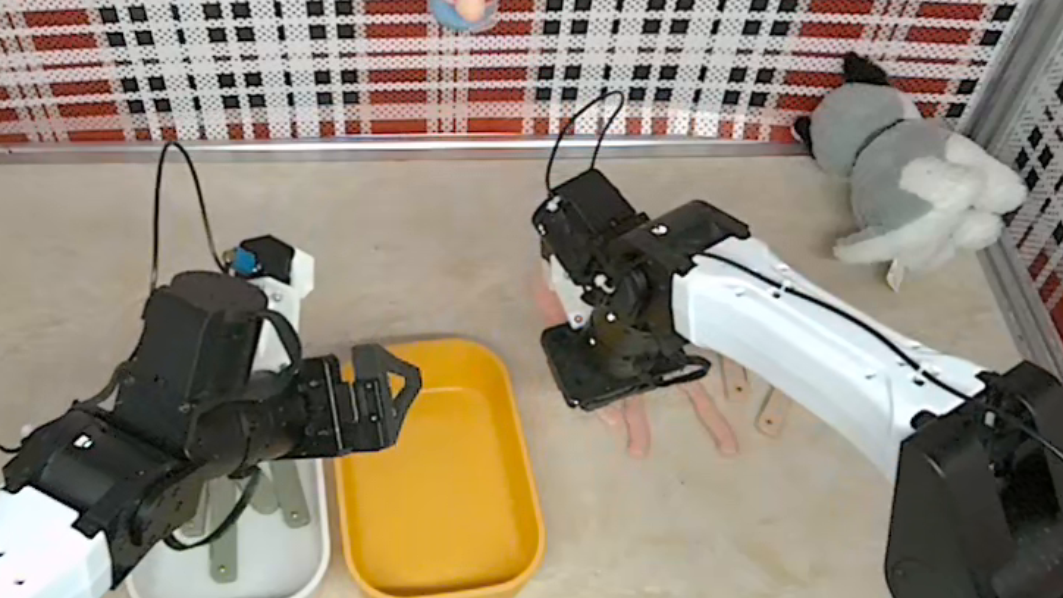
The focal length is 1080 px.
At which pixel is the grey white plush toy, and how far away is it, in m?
(924, 194), 1.039 m
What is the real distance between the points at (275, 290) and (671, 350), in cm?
32.6
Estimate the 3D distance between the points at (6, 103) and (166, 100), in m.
0.182
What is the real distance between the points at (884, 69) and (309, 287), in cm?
77.6
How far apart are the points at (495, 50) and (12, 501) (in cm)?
81.0
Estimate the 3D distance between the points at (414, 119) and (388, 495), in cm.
49.6
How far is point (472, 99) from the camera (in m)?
1.273
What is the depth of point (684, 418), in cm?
101.1
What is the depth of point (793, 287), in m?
0.618
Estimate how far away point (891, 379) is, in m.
0.547
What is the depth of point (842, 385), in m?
0.561
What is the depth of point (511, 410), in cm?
94.3
